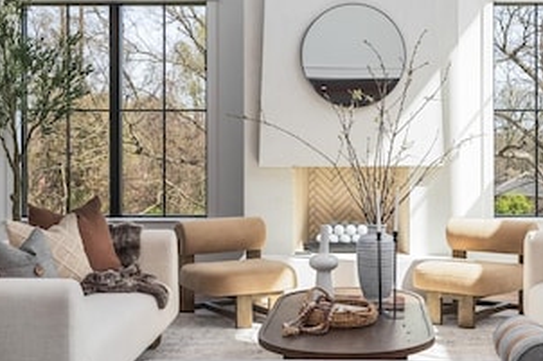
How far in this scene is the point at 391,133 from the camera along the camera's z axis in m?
7.22

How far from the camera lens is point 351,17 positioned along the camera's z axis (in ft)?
23.5

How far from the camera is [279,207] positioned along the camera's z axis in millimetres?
7482

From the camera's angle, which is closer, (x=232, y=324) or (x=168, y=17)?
(x=232, y=324)

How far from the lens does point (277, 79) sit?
7.33m

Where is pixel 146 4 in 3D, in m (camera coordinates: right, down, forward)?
(-1.11, -1.58, 8.44)

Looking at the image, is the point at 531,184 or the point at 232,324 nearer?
the point at 232,324

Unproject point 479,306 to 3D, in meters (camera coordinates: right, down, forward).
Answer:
(1.55, 0.94, 6.87)

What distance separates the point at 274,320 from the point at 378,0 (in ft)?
11.3

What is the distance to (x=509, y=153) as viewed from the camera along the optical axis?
7997mm

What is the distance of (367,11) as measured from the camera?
7166 millimetres

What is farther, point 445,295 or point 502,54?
point 502,54

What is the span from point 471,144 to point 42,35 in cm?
395

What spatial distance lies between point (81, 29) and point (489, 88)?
12.0 ft

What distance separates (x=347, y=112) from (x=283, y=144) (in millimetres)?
569

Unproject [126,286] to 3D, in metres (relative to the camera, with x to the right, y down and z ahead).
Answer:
(-0.80, 0.59, 5.33)

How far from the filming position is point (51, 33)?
8.55 m

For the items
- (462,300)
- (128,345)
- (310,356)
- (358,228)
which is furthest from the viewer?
(358,228)

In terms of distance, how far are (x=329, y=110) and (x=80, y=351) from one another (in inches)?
150

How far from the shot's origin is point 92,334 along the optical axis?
167 inches

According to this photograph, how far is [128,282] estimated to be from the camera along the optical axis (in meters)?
5.35

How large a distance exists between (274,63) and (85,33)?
82.3 inches

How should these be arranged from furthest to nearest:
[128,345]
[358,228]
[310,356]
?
1. [358,228]
2. [128,345]
3. [310,356]
